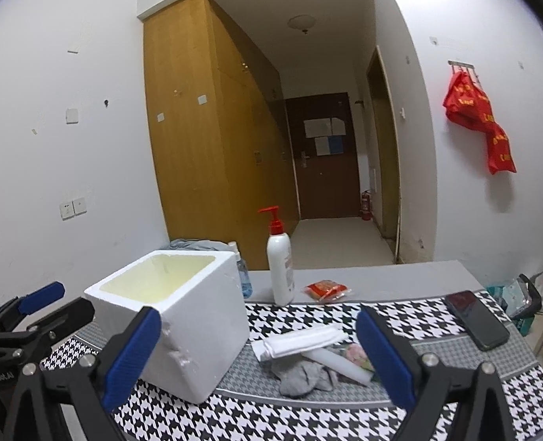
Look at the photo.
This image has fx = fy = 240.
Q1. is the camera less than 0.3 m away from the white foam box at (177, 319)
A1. Yes.

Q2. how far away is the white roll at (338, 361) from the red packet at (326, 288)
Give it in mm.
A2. 204 mm.

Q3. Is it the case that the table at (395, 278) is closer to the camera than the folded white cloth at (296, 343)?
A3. No.

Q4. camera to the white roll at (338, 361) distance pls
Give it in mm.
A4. 274 mm.

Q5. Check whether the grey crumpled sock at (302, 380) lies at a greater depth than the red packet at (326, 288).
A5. No.

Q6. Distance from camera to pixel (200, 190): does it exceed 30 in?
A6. Yes.

